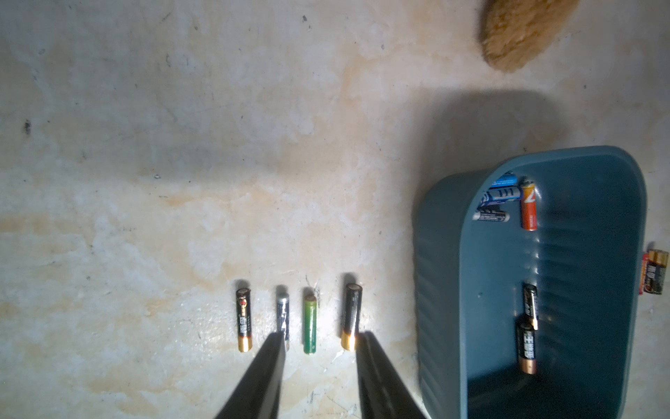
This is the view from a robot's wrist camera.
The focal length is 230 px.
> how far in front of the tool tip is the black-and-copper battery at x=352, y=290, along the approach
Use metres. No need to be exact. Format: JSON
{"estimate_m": 0.08}
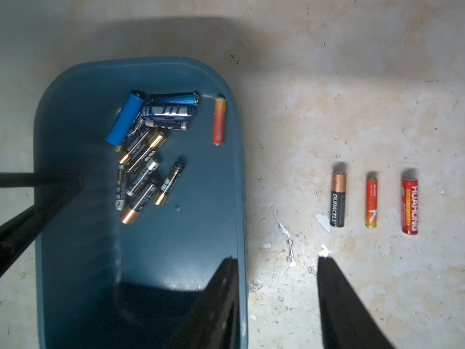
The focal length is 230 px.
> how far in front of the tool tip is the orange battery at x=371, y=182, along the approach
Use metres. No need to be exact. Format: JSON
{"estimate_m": 0.12}
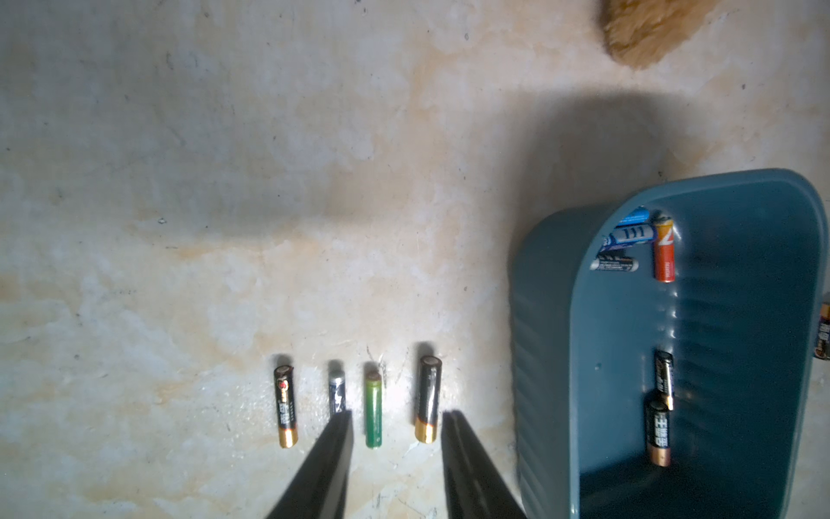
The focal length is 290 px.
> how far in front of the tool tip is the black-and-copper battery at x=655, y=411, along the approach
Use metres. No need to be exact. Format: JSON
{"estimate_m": 0.09}
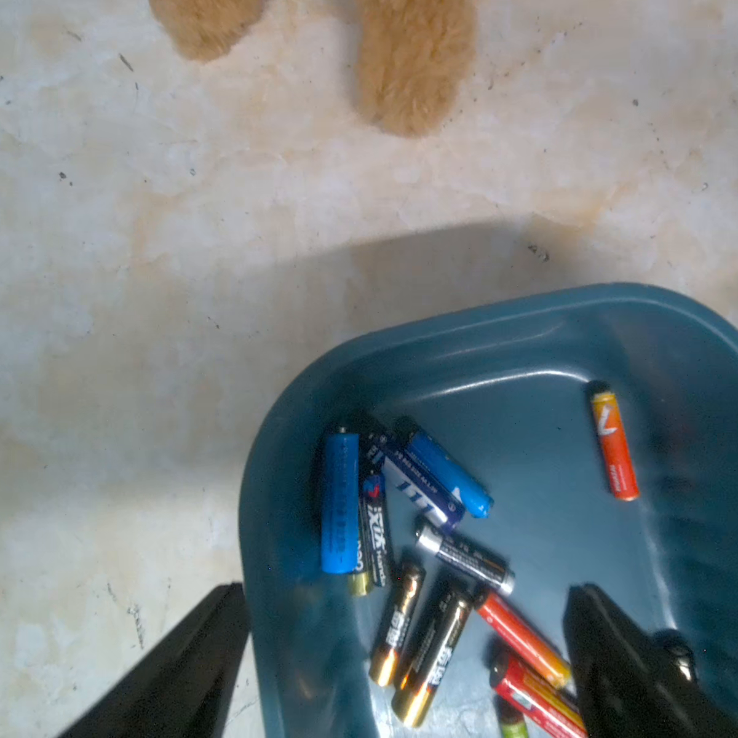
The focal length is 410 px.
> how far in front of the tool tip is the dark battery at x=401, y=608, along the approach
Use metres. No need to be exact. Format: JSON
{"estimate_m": 0.05}
